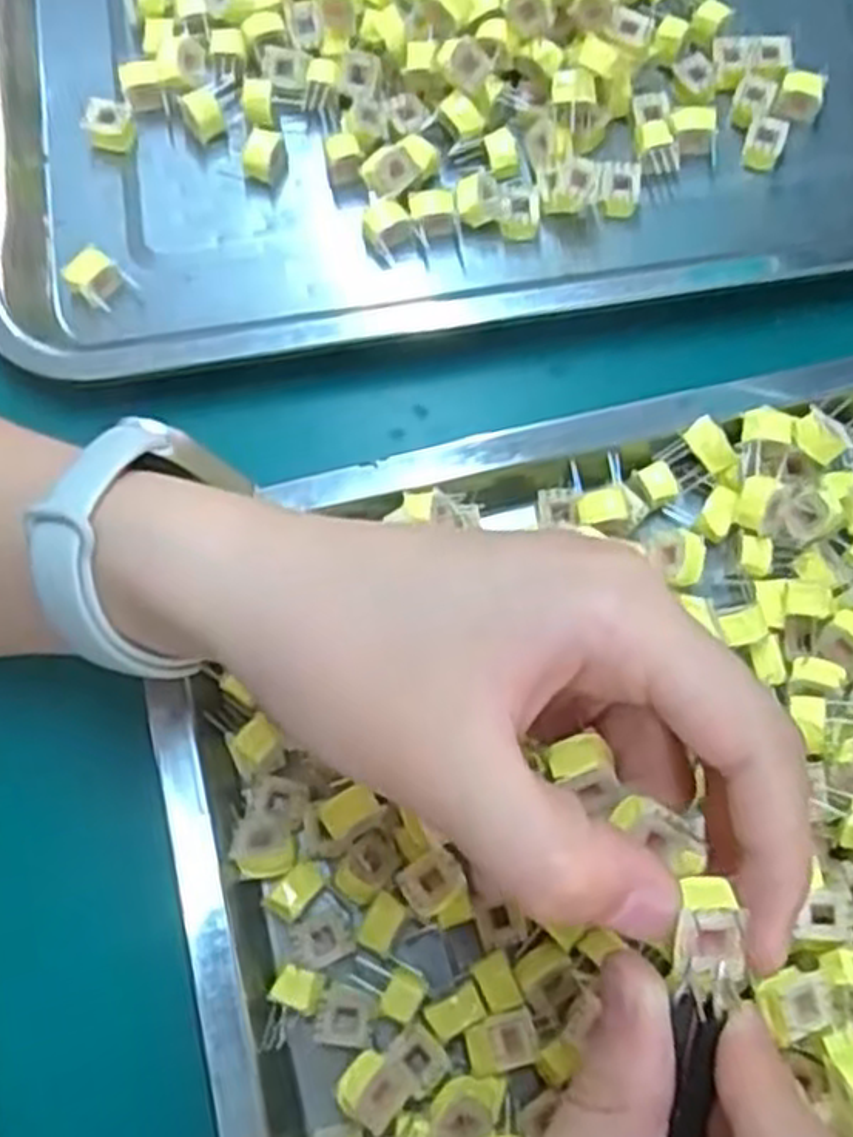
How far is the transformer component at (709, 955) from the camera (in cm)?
20.3
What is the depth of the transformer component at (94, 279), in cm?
37.2
